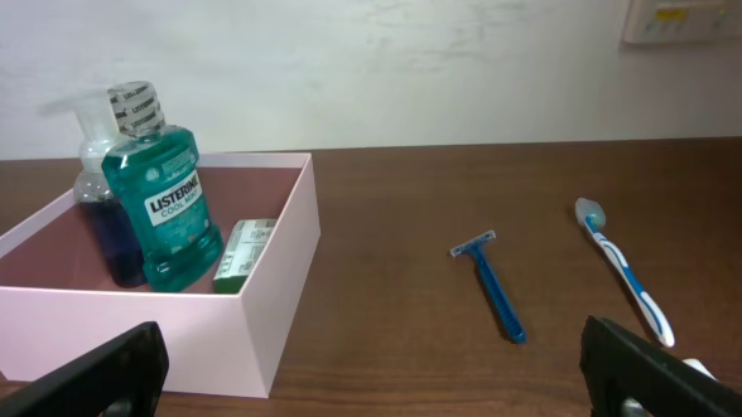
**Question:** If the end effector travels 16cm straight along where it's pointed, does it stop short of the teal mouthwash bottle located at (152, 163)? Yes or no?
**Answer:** Yes

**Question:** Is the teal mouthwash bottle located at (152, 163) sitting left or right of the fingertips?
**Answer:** Left

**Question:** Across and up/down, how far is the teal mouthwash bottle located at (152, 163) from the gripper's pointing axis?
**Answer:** Left: 16.0cm, down: 3.5cm

